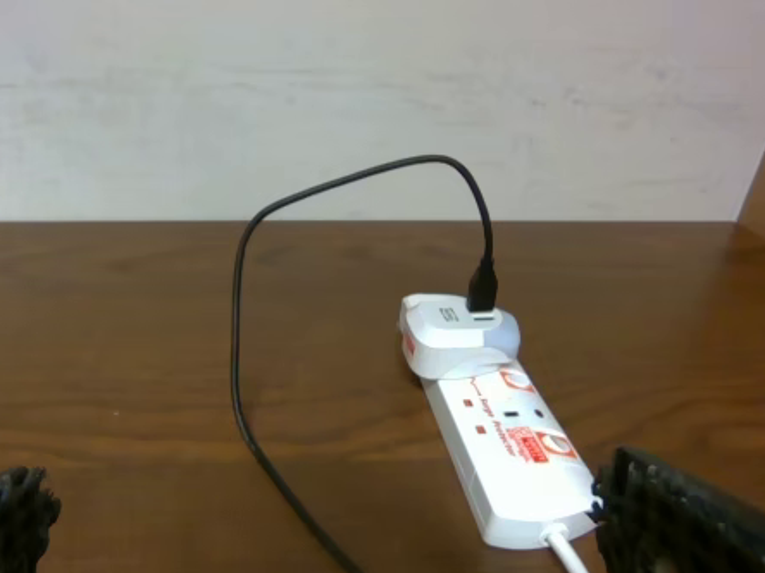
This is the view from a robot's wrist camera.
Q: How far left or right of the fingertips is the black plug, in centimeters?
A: right by 10.6
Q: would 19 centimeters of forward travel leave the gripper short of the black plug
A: Yep
